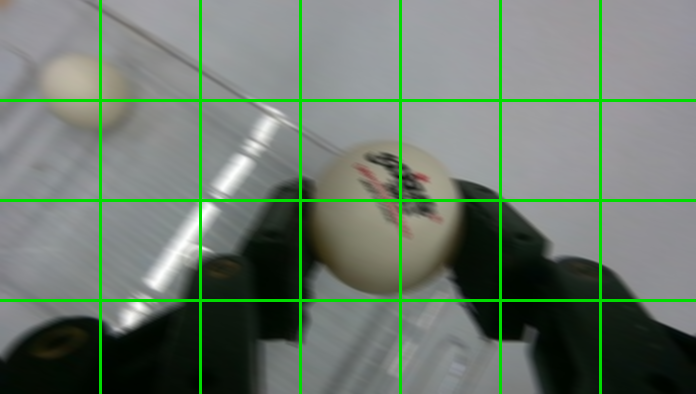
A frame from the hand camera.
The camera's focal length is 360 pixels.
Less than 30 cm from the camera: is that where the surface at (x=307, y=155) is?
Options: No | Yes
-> Yes
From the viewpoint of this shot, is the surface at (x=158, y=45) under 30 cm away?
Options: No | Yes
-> Yes
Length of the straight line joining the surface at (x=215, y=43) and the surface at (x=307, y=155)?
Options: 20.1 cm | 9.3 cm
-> 9.3 cm
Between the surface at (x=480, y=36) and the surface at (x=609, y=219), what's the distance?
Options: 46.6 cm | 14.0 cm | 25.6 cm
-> 14.0 cm
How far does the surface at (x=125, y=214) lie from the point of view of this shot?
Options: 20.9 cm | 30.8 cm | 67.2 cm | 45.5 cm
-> 20.9 cm
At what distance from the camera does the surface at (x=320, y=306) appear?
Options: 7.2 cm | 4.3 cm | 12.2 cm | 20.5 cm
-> 20.5 cm
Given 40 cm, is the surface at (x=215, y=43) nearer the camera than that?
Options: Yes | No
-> Yes
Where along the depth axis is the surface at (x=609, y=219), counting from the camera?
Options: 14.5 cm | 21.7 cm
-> 21.7 cm
